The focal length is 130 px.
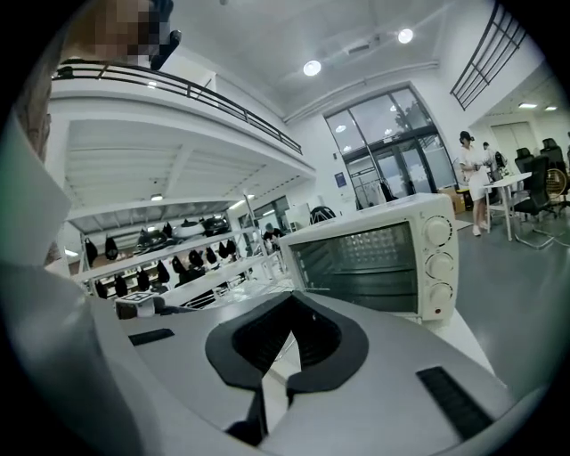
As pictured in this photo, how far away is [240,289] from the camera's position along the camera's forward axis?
5.610 ft

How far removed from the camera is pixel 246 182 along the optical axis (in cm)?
356.8

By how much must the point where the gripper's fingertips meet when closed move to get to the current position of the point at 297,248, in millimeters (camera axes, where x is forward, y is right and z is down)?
(309, 21, 10)

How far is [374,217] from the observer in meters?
0.226

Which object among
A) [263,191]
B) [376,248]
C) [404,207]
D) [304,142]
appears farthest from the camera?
[263,191]

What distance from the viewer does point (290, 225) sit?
4.593 metres

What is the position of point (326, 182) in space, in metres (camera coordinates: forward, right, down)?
(4.092, 1.074, -1.481)

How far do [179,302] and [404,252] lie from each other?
1.397 meters

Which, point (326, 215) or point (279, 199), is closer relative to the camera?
point (326, 215)

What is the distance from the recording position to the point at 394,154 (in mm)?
3086

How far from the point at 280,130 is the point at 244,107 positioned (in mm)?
1396

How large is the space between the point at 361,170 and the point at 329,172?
3.144 feet

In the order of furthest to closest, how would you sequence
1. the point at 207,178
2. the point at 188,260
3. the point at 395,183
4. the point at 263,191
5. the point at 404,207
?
the point at 263,191, the point at 395,183, the point at 207,178, the point at 188,260, the point at 404,207

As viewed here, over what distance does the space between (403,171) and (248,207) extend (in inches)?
165.83

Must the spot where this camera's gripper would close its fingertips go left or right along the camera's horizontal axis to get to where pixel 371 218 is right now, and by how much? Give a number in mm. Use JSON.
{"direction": "right", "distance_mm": 154}

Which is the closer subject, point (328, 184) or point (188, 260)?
point (188, 260)

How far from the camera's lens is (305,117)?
12.877 ft

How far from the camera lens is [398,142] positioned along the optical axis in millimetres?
2937

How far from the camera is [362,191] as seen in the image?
362.5cm

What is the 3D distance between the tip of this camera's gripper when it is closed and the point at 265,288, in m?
1.708

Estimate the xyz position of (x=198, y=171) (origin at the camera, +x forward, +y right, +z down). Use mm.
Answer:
(2217, -1858, -1127)

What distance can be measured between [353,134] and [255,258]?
4.518 m

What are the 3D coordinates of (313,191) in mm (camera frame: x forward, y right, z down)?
(4336, 705, -1245)

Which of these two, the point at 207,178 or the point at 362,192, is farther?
the point at 362,192

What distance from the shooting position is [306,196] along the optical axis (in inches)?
176.67

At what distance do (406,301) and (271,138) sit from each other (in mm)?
2894

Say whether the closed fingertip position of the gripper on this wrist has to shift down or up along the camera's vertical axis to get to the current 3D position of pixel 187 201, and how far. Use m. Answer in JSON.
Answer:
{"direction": "up", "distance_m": 0.308}
